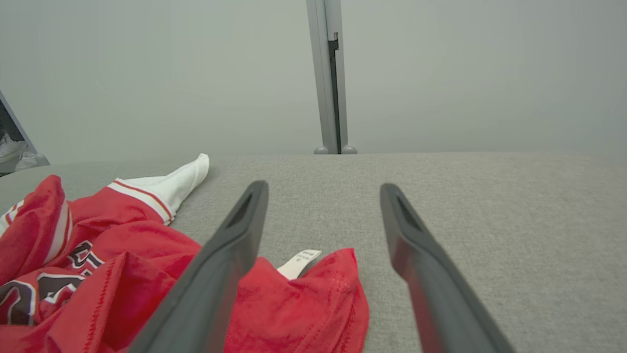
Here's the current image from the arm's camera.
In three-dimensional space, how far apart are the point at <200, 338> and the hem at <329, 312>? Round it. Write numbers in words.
Twelve centimetres
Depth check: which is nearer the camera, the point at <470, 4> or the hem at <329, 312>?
The hem at <329, 312>
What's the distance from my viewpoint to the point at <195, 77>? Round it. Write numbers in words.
Sixty-eight centimetres
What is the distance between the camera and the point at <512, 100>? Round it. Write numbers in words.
Fifty-six centimetres
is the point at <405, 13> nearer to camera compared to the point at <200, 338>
No
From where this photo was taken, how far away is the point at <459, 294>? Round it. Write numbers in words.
Six centimetres
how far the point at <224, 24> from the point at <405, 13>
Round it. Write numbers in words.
Thirty-seven centimetres
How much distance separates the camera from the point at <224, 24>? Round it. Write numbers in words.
Sixty centimetres
